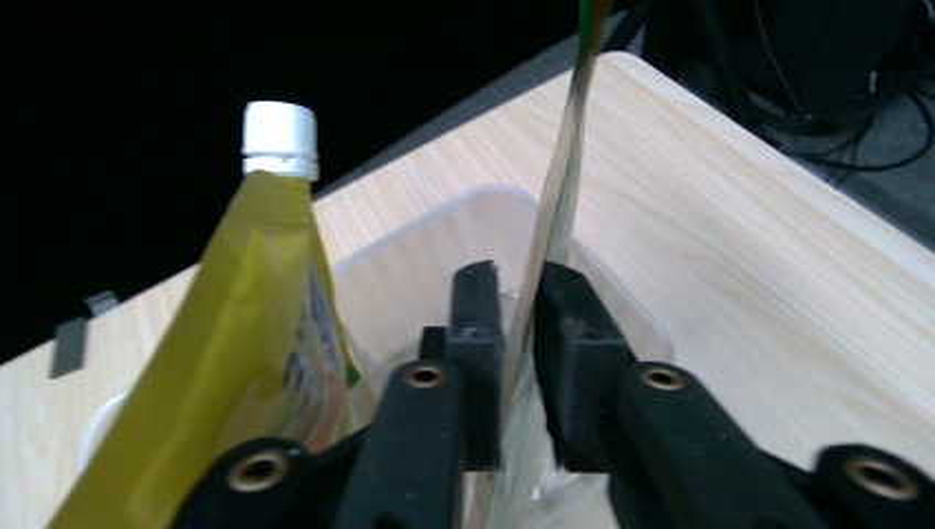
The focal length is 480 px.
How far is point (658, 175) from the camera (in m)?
0.35
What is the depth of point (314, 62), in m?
0.84
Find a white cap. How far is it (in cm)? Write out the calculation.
Position in the image: (281, 139)
Edge pixels: (243, 141), (316, 141)
Size in pixels = 316 − 243 = 73 px
Physical size ≈ 2.0 cm
Depth = focal length × physical size ÷ size in pixels = 480 × 2.0 ÷ 73 = 13.2 cm
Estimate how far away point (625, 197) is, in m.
0.35
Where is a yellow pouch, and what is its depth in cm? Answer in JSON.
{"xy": [241, 380], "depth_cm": 8.6}
